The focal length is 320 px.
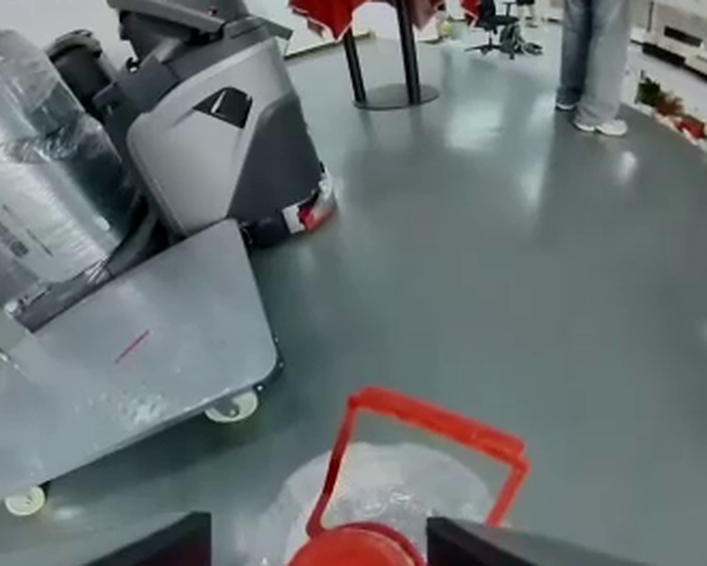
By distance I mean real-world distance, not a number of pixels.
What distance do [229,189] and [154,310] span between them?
0.44m

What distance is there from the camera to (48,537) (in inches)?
19.07

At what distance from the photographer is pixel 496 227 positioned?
3.411 feet

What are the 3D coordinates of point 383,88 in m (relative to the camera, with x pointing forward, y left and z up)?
(2.322, -0.236, 1.429)

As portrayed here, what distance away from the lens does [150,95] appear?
2.367ft

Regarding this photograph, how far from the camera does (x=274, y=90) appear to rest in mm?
855

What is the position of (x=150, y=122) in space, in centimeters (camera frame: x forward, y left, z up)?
(76.9, 52.5, 46.2)

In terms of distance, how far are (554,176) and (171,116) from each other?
1342 mm

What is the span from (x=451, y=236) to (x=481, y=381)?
1.684ft

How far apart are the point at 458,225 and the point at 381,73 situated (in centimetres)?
230.4

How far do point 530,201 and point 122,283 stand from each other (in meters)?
1.41

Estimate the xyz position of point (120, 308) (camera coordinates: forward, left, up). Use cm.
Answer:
(81.3, 68.3, -4.5)

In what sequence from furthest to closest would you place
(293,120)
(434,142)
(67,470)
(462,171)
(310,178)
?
(434,142) → (462,171) → (310,178) → (293,120) → (67,470)

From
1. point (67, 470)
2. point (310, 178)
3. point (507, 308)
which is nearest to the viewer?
point (67, 470)

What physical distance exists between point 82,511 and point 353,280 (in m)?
1.04

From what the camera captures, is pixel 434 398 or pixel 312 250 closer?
pixel 434 398

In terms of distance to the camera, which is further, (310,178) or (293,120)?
(310,178)

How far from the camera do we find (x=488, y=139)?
151.5 cm

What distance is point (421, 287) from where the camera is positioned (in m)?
0.90

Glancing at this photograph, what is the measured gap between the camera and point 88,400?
0.59 m

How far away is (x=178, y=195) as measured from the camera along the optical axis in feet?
3.06

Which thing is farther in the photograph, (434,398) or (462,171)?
(462,171)

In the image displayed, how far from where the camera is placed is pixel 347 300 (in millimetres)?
913
